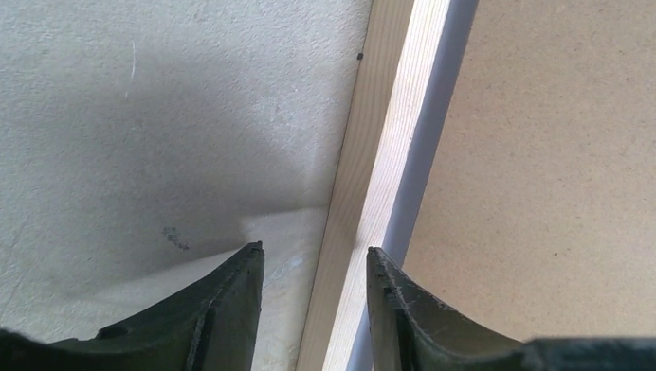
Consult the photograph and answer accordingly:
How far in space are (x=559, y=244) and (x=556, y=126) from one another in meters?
0.07

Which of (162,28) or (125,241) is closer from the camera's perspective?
(162,28)

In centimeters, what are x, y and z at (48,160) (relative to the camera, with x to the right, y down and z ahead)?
(-7.4, -0.7, 10.9)

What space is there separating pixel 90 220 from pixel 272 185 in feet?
0.19

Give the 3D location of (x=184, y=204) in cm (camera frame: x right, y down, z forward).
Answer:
(-4.7, 0.6, 13.4)

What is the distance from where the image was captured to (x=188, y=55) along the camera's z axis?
113mm

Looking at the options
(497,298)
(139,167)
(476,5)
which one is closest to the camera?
(139,167)

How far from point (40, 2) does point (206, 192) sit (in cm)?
6.7

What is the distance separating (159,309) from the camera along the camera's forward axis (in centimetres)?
8.7

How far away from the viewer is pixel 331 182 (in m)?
0.16

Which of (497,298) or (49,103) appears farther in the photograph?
(497,298)

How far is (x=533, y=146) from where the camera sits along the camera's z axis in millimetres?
181

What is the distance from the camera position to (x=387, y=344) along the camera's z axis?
86 millimetres

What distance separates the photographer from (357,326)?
0.649 feet

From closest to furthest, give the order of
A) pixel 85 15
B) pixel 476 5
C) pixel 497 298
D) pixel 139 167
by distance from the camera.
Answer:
pixel 85 15, pixel 139 167, pixel 476 5, pixel 497 298

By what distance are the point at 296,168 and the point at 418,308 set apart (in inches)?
3.05

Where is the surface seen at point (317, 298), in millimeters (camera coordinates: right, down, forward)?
(-5, 52, 186)

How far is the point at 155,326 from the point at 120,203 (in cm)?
6.1

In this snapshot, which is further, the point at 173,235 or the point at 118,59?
the point at 173,235

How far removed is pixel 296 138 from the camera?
0.14 meters

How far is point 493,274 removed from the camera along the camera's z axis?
8.09 inches

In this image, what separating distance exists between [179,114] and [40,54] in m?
0.04

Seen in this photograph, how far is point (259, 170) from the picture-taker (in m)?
0.14
